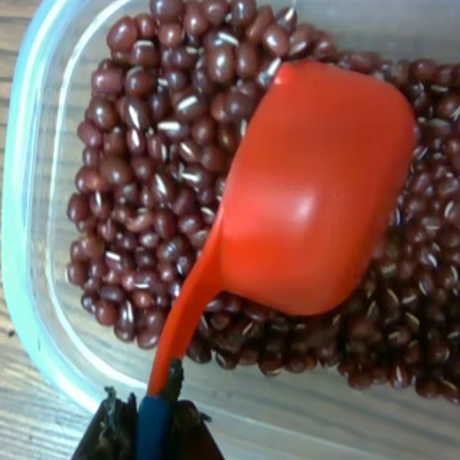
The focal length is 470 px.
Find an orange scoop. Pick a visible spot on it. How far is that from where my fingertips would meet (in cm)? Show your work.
Where the fingertips would meet: pixel (160, 425), depth ≈ 9.5 cm
Orange scoop: pixel (320, 162), depth ≈ 9.6 cm
Ahead = object depth − fingertip depth = 9.6 − 9.5 = 0.1 cm
Right of the fingertips ≈ 3.3 cm
Down from the fingertips ≈ -5.3 cm
Distance = √(ahead² + right² + down²) = √(0.1² + 3.3² + (-5.3)²) = 6.2 cm
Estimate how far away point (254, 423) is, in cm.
18.7
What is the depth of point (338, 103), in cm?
9.8
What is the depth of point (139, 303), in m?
0.129
